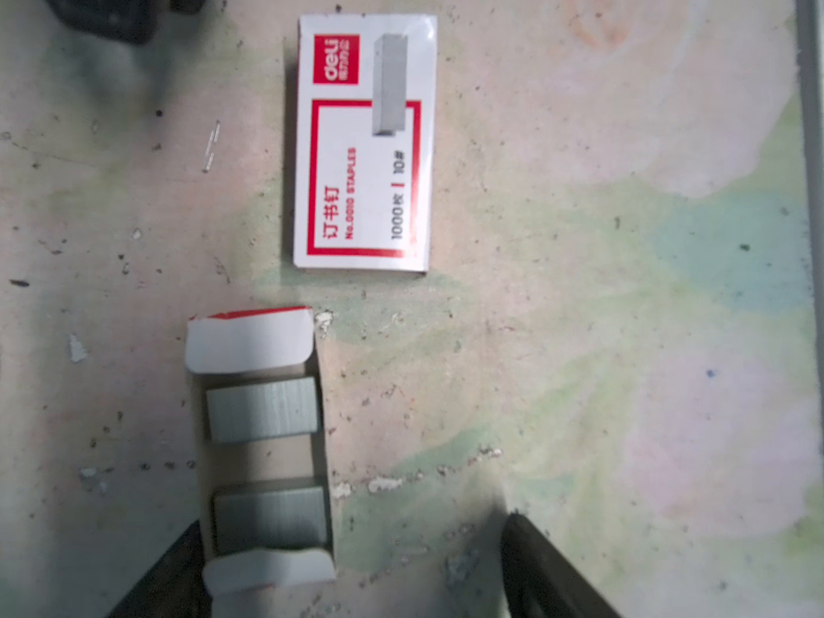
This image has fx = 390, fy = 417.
- the red-and-white box located at (368, 56) real width (centimeters): 2.9
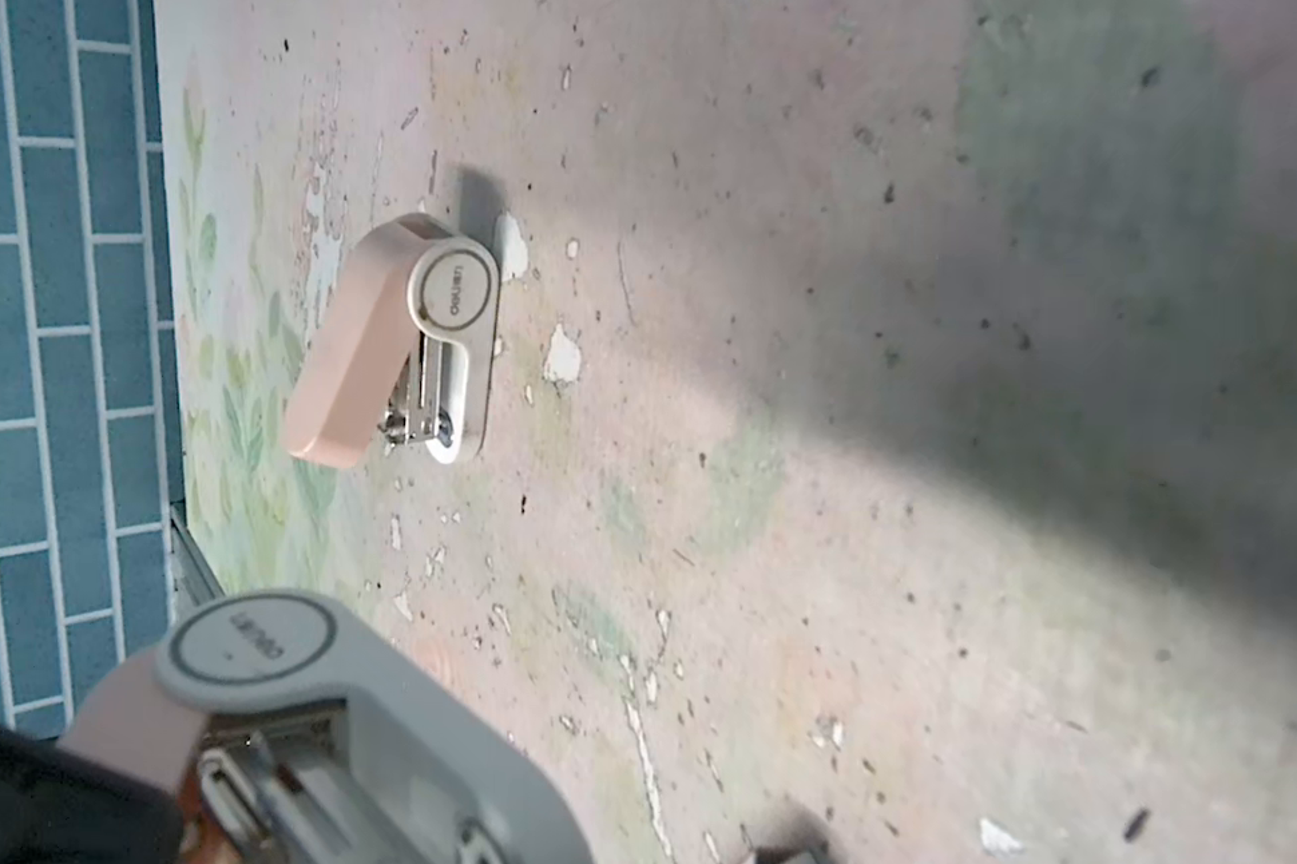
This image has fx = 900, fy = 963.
- the stapler located at (399, 357) real width (centimeters): 4.6
